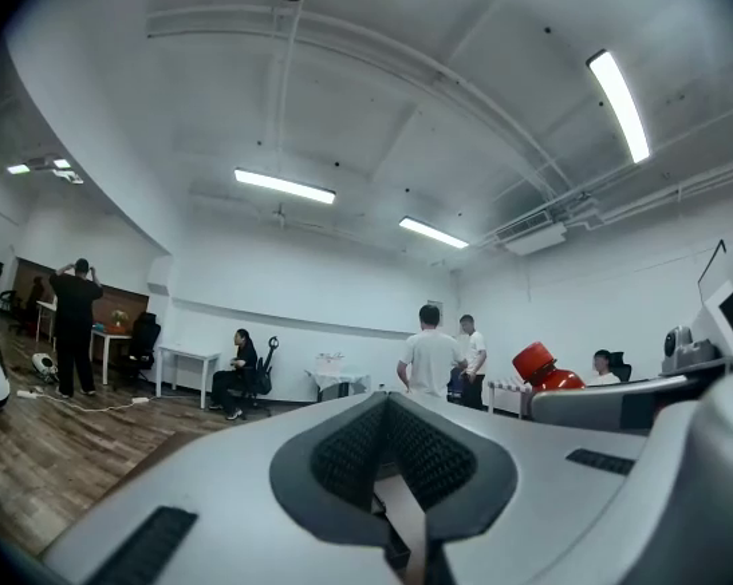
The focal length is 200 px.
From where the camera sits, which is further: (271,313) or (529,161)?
(271,313)

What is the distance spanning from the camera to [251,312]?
3.322 m

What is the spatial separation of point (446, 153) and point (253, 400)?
4512 mm

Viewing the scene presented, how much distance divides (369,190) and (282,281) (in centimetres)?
219.2

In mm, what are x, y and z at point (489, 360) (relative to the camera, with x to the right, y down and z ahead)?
(2555, 1452, 3674)

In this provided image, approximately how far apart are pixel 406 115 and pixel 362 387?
3668mm

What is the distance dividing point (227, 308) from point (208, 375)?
1.196 meters

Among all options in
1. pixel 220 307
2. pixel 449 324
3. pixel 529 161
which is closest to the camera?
pixel 529 161

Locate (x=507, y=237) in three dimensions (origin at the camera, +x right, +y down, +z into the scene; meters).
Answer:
(2.308, -0.919, 2.828)

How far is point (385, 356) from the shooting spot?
401.9 centimetres

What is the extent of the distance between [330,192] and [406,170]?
1168mm

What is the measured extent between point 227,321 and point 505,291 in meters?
5.307

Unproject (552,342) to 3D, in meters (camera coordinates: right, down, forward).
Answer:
(3.129, 0.861, 2.577)

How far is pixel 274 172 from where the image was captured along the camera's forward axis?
2.724 meters

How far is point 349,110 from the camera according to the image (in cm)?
186.0

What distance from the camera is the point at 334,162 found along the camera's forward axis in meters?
2.602

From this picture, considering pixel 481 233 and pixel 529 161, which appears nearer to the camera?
pixel 529 161

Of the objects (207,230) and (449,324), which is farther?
(449,324)

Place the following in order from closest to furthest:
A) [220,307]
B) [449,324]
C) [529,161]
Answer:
[529,161] → [220,307] → [449,324]

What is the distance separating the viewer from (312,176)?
284.0cm

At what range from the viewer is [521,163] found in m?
1.922

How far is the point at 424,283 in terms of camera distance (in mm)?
4607

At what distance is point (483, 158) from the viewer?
2.147 meters
